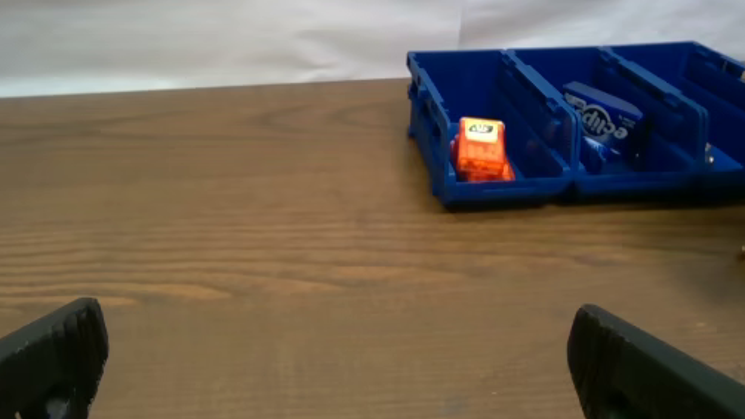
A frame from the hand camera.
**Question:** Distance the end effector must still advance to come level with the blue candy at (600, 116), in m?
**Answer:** The blue candy at (600, 116) is 0.338m ahead.

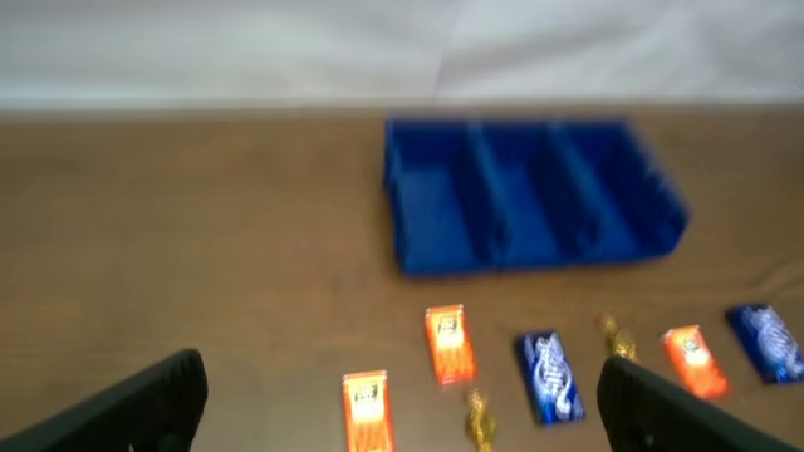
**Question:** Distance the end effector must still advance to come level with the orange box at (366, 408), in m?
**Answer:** The orange box at (366, 408) is 0.162m ahead.

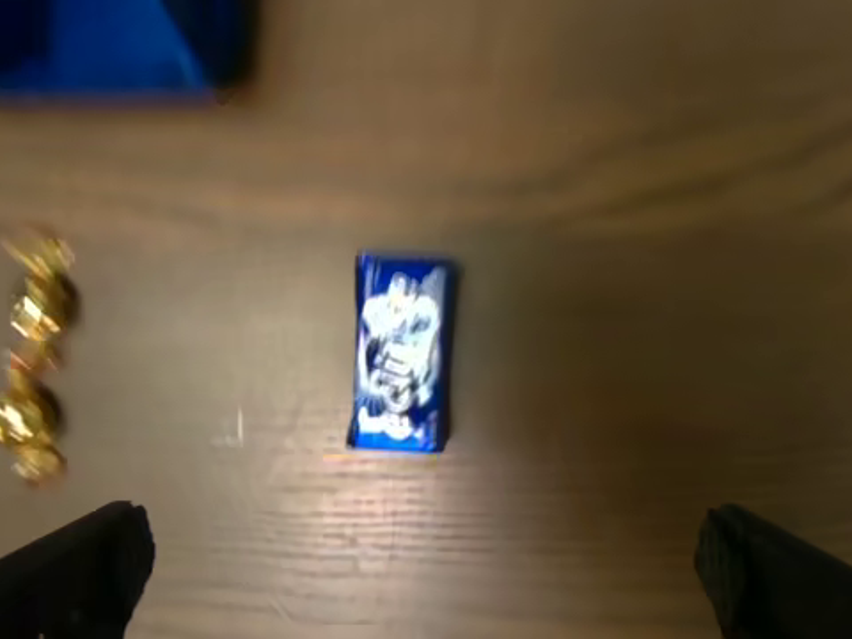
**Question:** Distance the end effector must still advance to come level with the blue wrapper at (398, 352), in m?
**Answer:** The blue wrapper at (398, 352) is 0.118m ahead.

